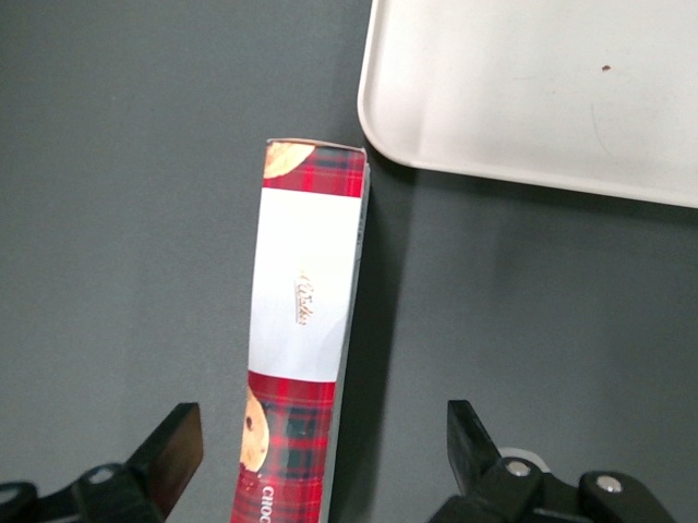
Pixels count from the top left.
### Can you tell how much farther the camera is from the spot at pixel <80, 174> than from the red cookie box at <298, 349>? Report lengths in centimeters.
9.6 cm.

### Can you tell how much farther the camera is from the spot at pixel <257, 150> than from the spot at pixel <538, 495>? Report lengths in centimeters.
15.3 cm.

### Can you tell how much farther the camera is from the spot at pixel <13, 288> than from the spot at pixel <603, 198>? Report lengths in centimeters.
3.7 cm.

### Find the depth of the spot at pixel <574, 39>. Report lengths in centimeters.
22.3 cm.

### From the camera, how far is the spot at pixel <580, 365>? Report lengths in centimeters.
23.7 cm.

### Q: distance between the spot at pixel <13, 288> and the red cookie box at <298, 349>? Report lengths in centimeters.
22.2 cm.

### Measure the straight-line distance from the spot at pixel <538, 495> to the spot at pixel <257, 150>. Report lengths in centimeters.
21.7 cm.

